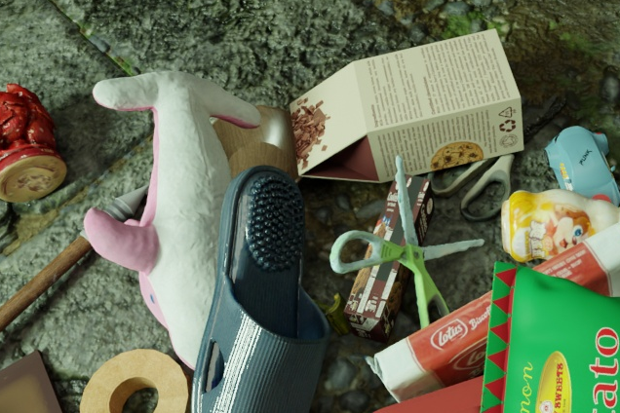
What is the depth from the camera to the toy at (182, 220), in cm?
78.3
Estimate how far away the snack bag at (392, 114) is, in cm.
83.4
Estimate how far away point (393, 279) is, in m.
0.768
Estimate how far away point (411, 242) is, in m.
0.741
